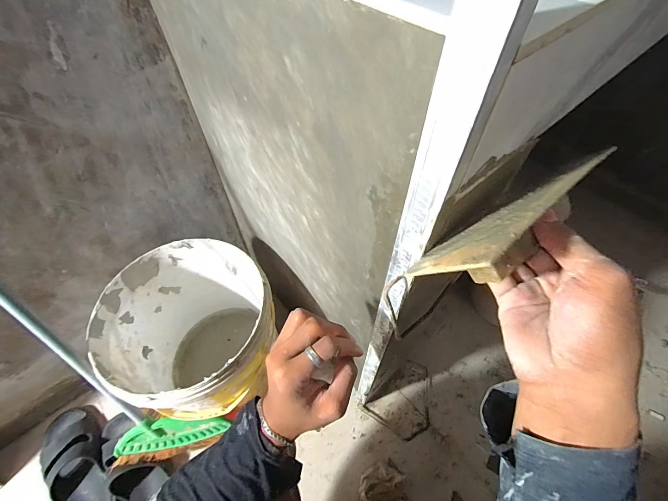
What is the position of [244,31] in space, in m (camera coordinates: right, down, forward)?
(-0.084, -0.207, 0.297)

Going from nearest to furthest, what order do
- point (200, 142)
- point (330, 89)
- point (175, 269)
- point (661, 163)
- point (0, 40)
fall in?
point (330, 89) < point (0, 40) < point (200, 142) < point (175, 269) < point (661, 163)

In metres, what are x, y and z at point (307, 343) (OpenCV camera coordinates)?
(-0.026, 0.091, 0.309)

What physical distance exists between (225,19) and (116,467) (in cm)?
79.1

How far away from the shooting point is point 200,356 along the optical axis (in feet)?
2.63

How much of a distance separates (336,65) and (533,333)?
23.8cm

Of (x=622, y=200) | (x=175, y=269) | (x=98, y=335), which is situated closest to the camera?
(x=98, y=335)

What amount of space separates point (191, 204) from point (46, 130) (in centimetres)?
26.0

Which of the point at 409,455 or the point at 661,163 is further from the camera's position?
the point at 661,163

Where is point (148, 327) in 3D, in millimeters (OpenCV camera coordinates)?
(-407, 169, 690)

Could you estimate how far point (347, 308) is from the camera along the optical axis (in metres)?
0.52

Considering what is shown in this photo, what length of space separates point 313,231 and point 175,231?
0.40 m

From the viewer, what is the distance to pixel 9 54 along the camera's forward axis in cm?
37.6

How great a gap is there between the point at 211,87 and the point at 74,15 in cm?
17.4

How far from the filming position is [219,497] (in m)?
0.31

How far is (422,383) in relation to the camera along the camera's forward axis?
813 mm

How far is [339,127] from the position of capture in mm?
265

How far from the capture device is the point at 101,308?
0.56 m

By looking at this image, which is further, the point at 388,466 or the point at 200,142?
the point at 388,466

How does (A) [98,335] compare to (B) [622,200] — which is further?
(B) [622,200]

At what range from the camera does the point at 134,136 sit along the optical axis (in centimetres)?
51.9

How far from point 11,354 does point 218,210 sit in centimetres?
45.9

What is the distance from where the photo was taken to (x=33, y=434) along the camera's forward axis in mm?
729
